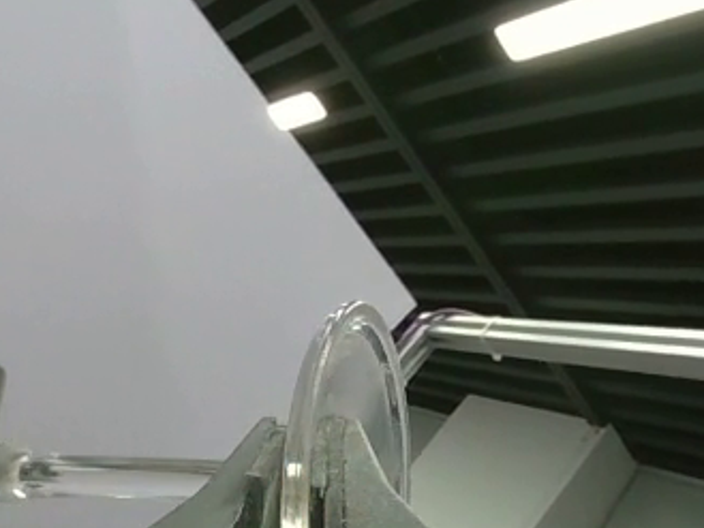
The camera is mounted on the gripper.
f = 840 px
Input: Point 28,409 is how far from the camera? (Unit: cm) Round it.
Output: 79 cm
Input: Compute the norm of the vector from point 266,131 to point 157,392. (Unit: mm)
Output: 290 mm
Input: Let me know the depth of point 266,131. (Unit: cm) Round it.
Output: 88 cm
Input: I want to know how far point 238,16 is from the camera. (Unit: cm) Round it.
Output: 320 cm
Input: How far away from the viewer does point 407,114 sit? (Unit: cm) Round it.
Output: 308 cm
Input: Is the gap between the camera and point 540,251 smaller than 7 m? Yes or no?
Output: yes
